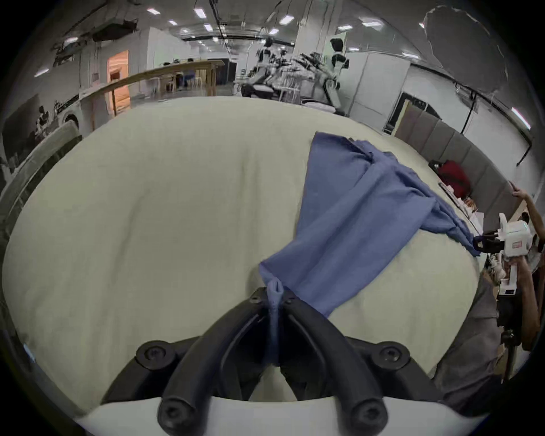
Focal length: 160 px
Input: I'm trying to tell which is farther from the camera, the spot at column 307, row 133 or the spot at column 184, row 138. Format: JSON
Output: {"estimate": "spot at column 307, row 133"}
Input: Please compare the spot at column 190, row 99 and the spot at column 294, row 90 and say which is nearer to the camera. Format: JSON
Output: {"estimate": "spot at column 190, row 99"}
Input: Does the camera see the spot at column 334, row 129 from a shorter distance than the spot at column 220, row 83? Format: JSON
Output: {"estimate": true}
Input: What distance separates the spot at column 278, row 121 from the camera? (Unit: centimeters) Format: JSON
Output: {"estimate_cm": 42.4}
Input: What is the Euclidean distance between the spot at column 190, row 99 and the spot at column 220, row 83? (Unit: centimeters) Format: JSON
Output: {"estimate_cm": 750.3}
